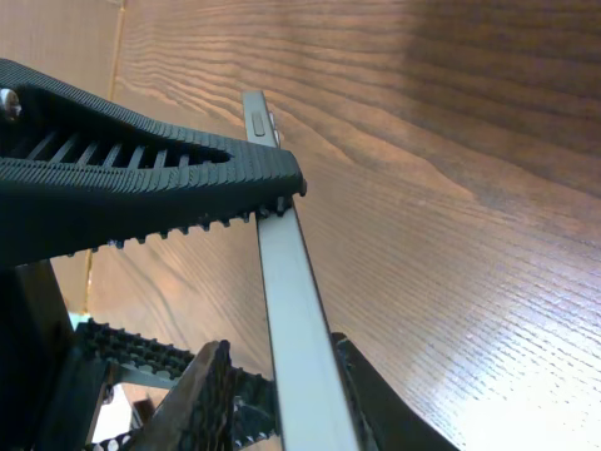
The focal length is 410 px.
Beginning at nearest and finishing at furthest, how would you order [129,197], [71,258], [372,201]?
[129,197] < [372,201] < [71,258]

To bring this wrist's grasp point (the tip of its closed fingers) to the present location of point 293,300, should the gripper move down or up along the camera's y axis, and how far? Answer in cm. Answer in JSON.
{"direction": "up", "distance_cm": 2.2}

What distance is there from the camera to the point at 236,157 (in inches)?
3.13

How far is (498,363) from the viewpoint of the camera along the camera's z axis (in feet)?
0.650

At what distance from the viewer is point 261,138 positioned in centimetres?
10.9

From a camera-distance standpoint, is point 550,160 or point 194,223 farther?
point 550,160

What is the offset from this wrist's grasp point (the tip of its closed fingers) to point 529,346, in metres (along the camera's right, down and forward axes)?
(0.110, 0.019, 0.095)

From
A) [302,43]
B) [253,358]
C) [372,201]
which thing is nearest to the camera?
[372,201]

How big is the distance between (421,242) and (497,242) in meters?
0.040

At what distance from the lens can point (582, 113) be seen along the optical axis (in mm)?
176

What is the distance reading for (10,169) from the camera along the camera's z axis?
5.5cm

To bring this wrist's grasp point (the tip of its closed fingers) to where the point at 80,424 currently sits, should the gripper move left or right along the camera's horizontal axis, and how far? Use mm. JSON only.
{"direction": "left", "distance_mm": 57}

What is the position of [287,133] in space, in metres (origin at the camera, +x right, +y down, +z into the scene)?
(-0.011, -0.072, 0.320)

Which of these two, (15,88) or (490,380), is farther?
(490,380)

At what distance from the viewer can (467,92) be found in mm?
212

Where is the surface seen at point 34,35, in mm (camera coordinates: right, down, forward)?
(-418, -299, 595)

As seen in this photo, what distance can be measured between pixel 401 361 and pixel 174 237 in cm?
32.0

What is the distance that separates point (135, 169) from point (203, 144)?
0.058ft

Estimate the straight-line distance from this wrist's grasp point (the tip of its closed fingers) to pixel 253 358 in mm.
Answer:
266

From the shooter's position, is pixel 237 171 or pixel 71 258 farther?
pixel 71 258

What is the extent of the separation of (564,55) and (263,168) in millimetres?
168

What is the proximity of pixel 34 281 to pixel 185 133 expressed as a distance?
0.257 feet

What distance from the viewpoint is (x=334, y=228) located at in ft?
0.914

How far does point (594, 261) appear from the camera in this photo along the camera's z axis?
0.172 m

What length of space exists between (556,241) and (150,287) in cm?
47.2

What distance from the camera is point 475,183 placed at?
0.208 metres

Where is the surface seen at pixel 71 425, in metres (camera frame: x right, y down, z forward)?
(-0.069, 0.060, 0.116)
